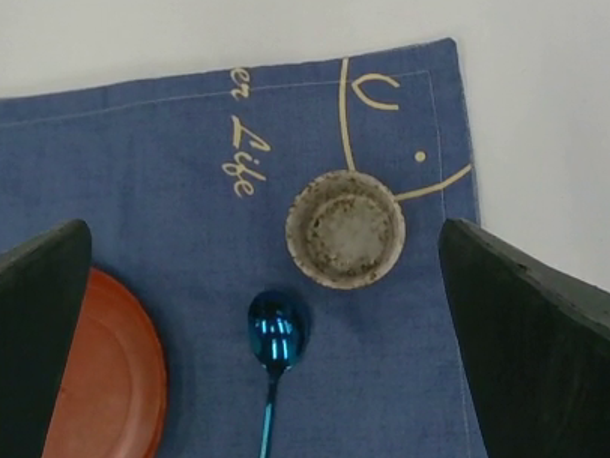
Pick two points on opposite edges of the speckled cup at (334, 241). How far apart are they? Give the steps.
Physical size: about 7.2 cm
Opposite edges: (304, 272), (387, 189)
Size in pixels = sqrt((387 - 304)^2 + (272 - 189)^2) = 117 px
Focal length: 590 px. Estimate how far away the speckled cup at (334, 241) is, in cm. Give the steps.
Distance from the camera = focal length * physical size / size in pixels = 590 * 7.2 / 117 = 36.3 cm
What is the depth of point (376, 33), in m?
0.434
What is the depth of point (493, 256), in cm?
11.7
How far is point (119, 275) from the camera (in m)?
0.417
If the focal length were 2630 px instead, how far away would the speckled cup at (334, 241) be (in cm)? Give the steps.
Distance from the camera = focal length * physical size / size in pixels = 2630 * 7.2 / 117 = 161.8 cm
